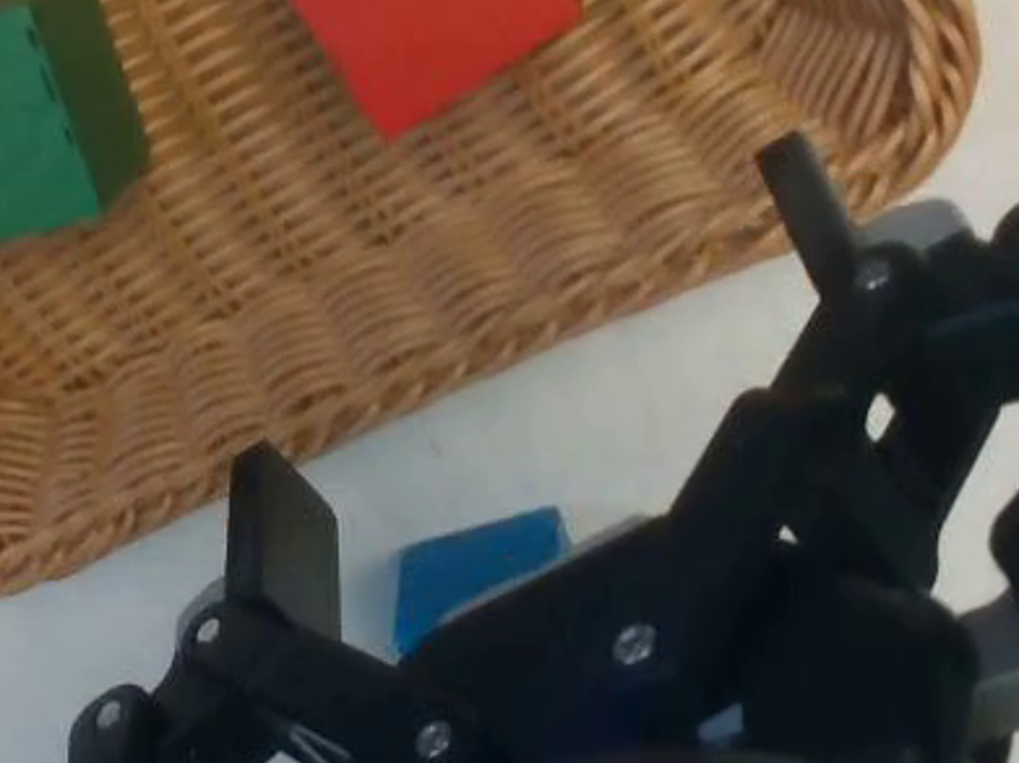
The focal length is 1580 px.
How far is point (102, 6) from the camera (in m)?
0.392
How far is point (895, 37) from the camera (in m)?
0.336
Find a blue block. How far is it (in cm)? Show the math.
Pixel: (446, 571)
Edges: (397, 607), (556, 508)
Size in the image = sqrt((556 - 397)^2 + (607 - 508)^2) = 187 px
Physical size: about 5.6 cm
Depth = focal length * physical size / size in the image = 1580 * 5.6 / 187 = 47.3 cm
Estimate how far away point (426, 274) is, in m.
0.399
